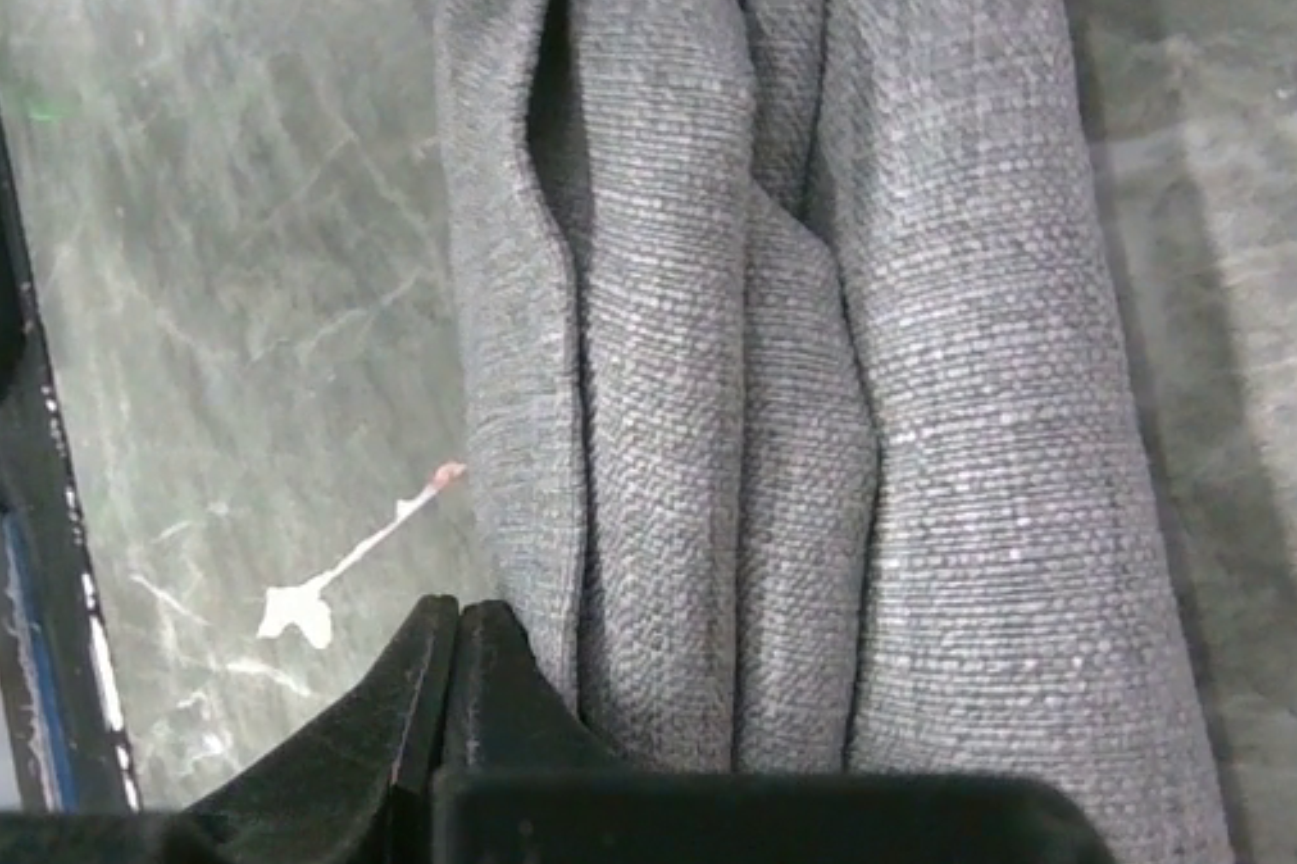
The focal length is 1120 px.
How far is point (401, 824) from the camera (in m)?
0.08
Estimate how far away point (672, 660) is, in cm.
10.6
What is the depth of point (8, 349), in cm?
37.3
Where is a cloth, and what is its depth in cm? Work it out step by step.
Location: (811, 455)
Opposite edges: (499, 569), (1140, 440)
Apparent size = √((1140 - 499)² + (569 - 440)²) = 654 px
Real size ≈ 6.3 cm
Distance = focal length · real size / apparent size = 1120 · 6.3 / 654 = 10.8 cm
